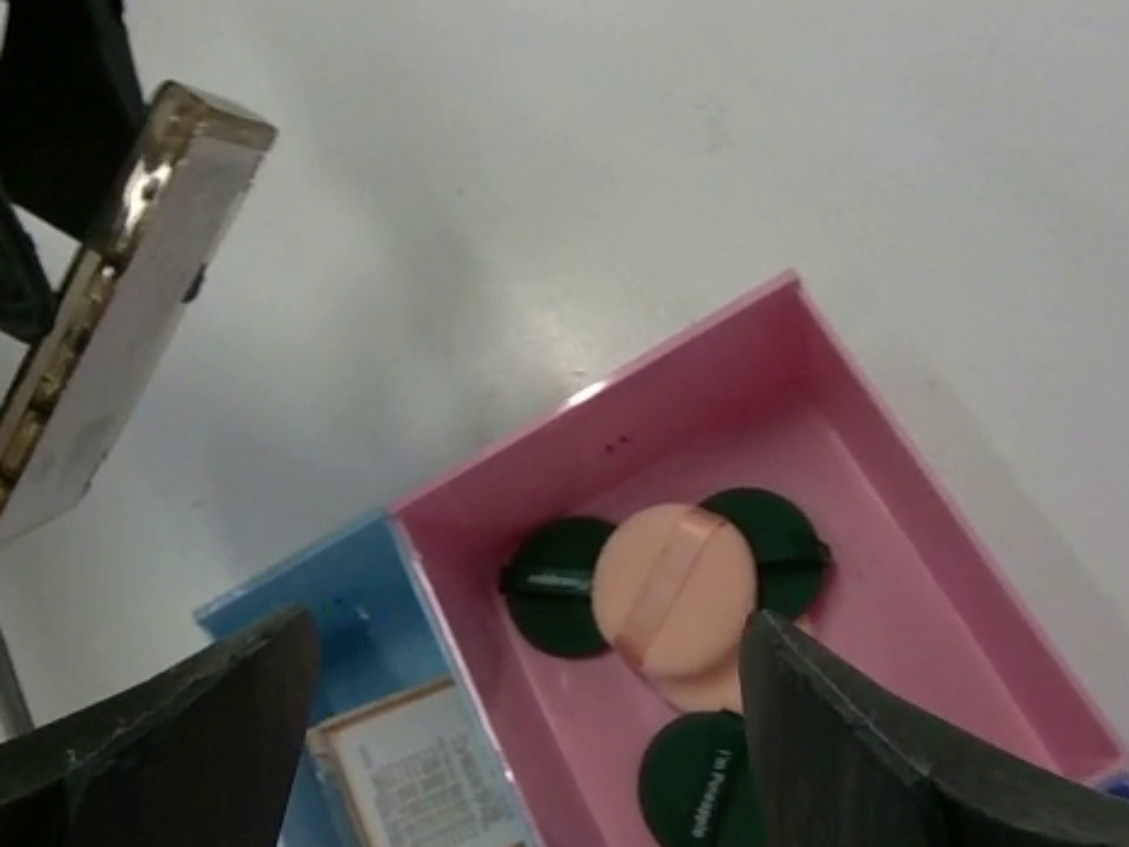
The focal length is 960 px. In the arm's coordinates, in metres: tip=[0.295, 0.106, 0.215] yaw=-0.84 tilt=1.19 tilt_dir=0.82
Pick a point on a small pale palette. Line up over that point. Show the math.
Small pale palette: pixel (411, 765)
Going straight down, the gripper lands at: (669, 731)
Offset right in the image ≈ -0.086 m
Offset up in the image ≈ -0.011 m
Image right, in the arm's axes = (cos(yaw), sin(yaw)) = (cos(-0.84), sin(-0.84)) = (0.667, -0.745)
Image up, in the arm's axes = (-sin(yaw), cos(yaw)) = (0.745, 0.667)
Move = offset right · image right + offset up · image up = -0.086 · (0.667, -0.745) + (-0.011) · (0.745, 0.667) = (-0.066, 0.057) m
New position = tip + move = (0.295, 0.106) + (-0.066, 0.057) = (0.229, 0.163) m
Length of the move = √((-0.066)² + 0.057²) = 0.087 m
Lined up to begin with (within 0.02 m)? 0.087 ≥ 0.02, so no
